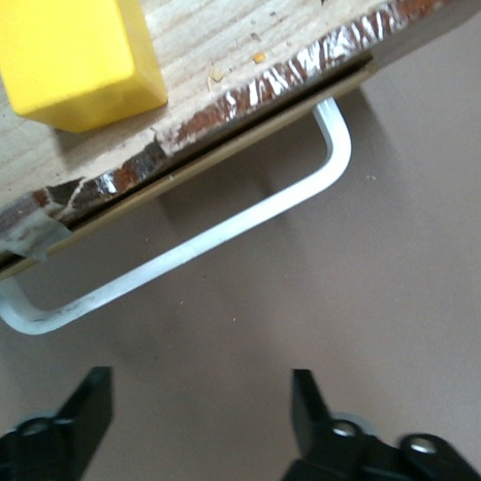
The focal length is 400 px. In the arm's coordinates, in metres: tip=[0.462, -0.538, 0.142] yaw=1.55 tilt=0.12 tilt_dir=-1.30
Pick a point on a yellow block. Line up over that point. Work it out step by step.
Yellow block: at (71, 46)
Spot straight below the gripper: (236, 292)
Gap right in the image ≈ -0.041 m
Gap up in the image ≈ 0.132 m
Image right, in the arm's axes = (cos(yaw), sin(yaw)) = (cos(1.55), sin(1.55)) = (0.021, 1.000)
Image up, in the arm's axes = (-sin(yaw), cos(yaw)) = (-1.000, 0.021)
Move = gap right × image right + gap up × image up = -0.041 × (0.021, 1.000) + 0.132 × (-1.000, 0.021) = (-0.133, -0.038) m
Target = tip + move = (0.462, -0.538) + (-0.133, -0.038) = (0.329, -0.576) m
Distance to move = √((-0.133)² + (-0.038)²) = 0.138 m
Lined up to begin with (within 0.02 m)? 0.138 ≥ 0.02, so no
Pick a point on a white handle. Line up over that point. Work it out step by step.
White handle: at (23, 316)
Spot straight below the gripper: (236, 292)
Gap right in the image ≈ -0.080 m
Gap up in the image ≈ 0.027 m (as if seen from straight overhead; perspective puts the point's pixel below the landing spot)
Image right, in the arm's axes = (cos(yaw), sin(yaw)) = (cos(1.55), sin(1.55)) = (0.021, 1.000)
Image up, in the arm's axes = (-sin(yaw), cos(yaw)) = (-1.000, 0.021)
Move = gap right × image right + gap up × image up = -0.080 × (0.021, 1.000) + 0.027 × (-1.000, 0.021) = (-0.029, -0.079) m
Target = tip + move = (0.462, -0.538) + (-0.029, -0.079) = (0.433, -0.617) m
Distance to move = √((-0.029)² + (-0.079)²) = 0.084 m
Lined up to begin with (within 0.02 m)? 0.084 ≥ 0.02, so no
